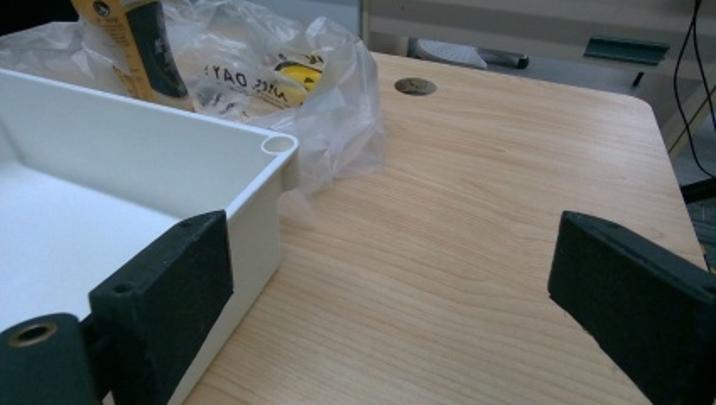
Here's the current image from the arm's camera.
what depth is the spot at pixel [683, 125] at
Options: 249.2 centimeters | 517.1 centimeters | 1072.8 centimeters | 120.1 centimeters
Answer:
120.1 centimeters
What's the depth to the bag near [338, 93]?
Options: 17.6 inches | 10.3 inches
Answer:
10.3 inches
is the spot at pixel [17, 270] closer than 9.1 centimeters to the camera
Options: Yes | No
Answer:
No
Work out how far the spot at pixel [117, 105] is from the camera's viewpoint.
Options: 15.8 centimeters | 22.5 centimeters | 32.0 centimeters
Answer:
22.5 centimeters
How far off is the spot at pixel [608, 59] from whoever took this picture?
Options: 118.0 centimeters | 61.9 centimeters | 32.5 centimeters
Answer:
118.0 centimeters
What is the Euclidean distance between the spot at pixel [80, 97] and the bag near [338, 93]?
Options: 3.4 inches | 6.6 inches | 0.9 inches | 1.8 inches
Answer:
6.6 inches
